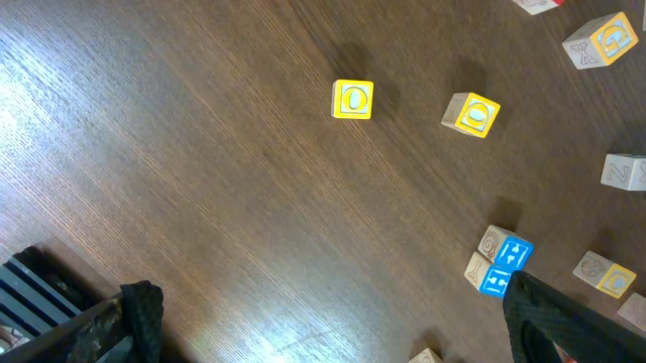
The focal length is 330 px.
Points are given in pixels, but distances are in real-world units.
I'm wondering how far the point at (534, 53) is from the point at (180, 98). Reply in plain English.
Straight-line distance, the point at (180, 98) to the point at (534, 53): 32 centimetres.
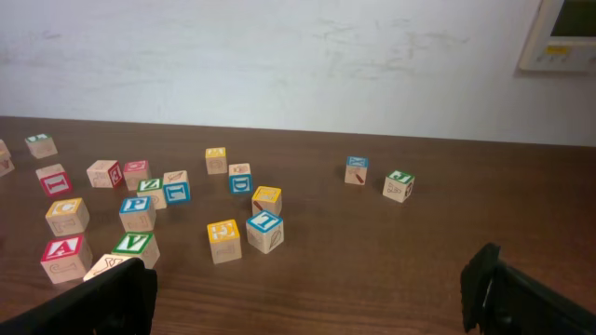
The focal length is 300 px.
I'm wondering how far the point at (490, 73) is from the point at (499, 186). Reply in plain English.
Straight-line distance, the point at (499, 186) to the point at (490, 73): 22 centimetres.
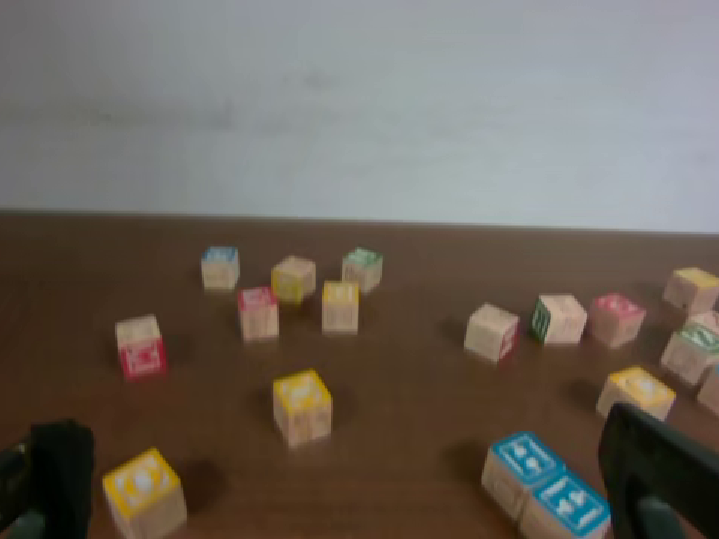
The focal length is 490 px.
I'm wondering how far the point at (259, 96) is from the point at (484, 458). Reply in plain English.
Straight-line distance, the point at (484, 458) to the point at (259, 96): 46 centimetres.
